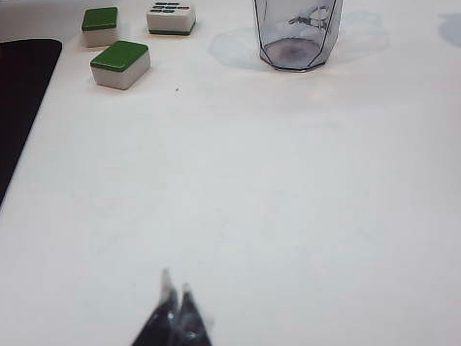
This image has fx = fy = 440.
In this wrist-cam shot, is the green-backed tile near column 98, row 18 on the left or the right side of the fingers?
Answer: Left for the green-backed tile near column 98, row 18.
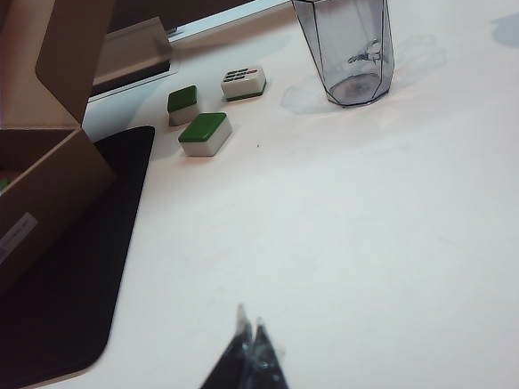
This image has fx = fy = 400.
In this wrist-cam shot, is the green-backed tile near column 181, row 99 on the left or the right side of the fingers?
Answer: Left for the green-backed tile near column 181, row 99.
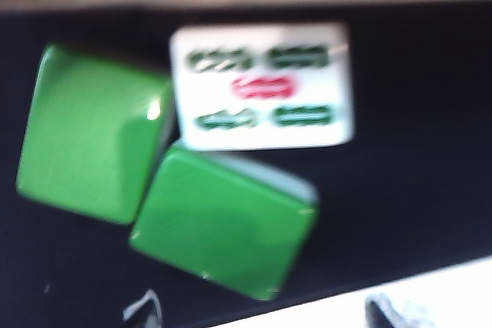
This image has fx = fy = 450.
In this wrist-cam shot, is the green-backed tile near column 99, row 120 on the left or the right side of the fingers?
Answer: Left for the green-backed tile near column 99, row 120.
